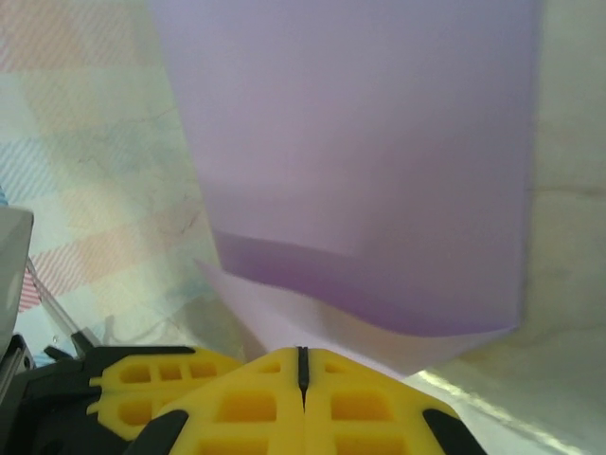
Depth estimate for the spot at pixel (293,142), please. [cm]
approx. 9.6cm
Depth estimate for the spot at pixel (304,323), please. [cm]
approx. 11.9cm
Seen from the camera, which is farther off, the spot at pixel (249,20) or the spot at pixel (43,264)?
the spot at pixel (43,264)
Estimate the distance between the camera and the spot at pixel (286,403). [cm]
approx. 6.5cm
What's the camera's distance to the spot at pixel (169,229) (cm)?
approx. 16.7cm
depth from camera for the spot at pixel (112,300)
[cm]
approx. 28.1cm
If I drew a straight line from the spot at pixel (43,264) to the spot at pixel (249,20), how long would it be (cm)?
approx. 48.4cm
